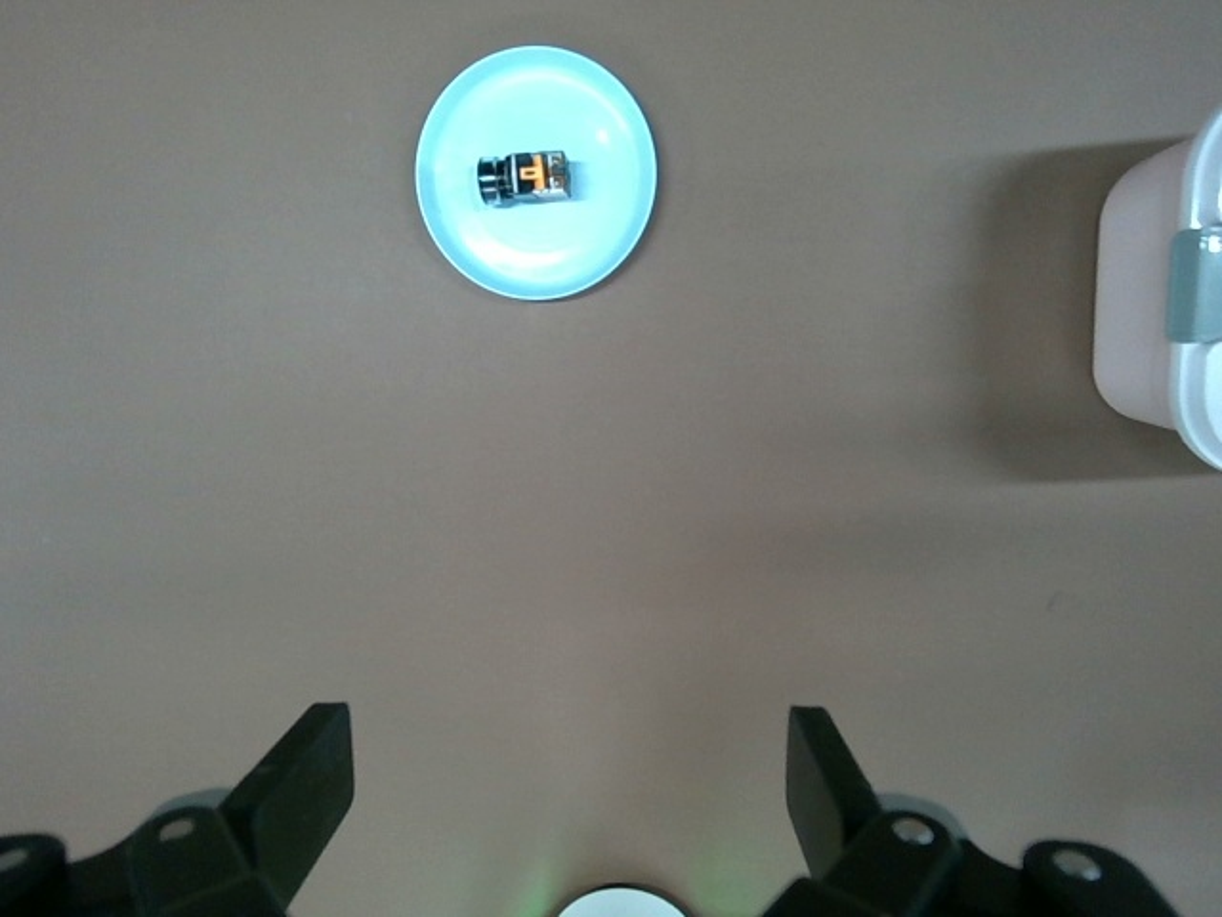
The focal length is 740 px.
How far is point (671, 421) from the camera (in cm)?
60.7
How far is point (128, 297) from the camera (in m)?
0.61
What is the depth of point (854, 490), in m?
0.61
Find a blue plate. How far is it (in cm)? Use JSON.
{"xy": [524, 100], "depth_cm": 56.4}
